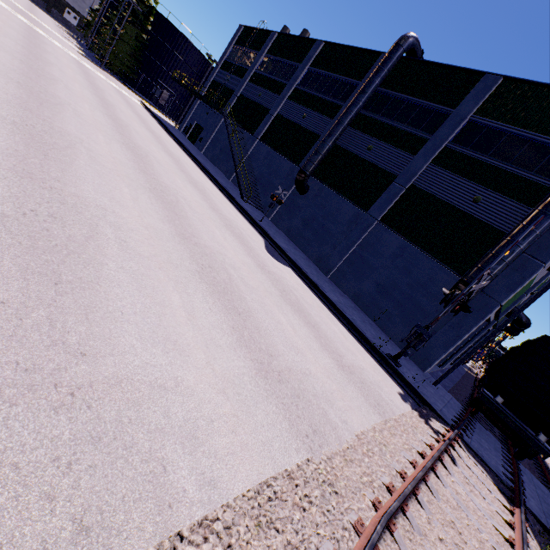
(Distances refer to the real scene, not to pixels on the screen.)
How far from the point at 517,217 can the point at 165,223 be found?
16.3 metres

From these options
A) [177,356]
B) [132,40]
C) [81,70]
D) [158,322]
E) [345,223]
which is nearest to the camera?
[177,356]

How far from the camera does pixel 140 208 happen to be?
319 inches

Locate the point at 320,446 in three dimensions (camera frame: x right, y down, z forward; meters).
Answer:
(0.79, 3.00, 4.81)

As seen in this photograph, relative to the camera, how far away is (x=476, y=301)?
1372cm

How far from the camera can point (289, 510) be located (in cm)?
339

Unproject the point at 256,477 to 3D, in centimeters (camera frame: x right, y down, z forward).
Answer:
(-24, 260, 353)

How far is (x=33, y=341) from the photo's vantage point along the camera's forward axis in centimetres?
308

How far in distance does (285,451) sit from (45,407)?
318cm

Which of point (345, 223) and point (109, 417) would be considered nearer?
point (109, 417)

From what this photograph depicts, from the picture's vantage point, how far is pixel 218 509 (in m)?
2.92

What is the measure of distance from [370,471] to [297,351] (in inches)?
118

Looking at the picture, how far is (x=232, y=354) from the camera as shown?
209 inches

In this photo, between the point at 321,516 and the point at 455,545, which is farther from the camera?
the point at 455,545

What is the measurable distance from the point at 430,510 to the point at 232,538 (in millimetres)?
4523

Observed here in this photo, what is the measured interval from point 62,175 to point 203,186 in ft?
38.2

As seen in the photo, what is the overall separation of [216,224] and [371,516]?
426 inches

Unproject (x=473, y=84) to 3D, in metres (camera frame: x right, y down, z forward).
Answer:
(11.78, -11.32, 16.36)

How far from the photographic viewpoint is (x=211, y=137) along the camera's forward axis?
107 ft

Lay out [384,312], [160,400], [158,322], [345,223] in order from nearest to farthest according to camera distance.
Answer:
[160,400] → [158,322] → [384,312] → [345,223]

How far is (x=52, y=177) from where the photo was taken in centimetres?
624

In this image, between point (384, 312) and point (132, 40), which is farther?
point (132, 40)

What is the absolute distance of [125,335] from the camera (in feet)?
13.1
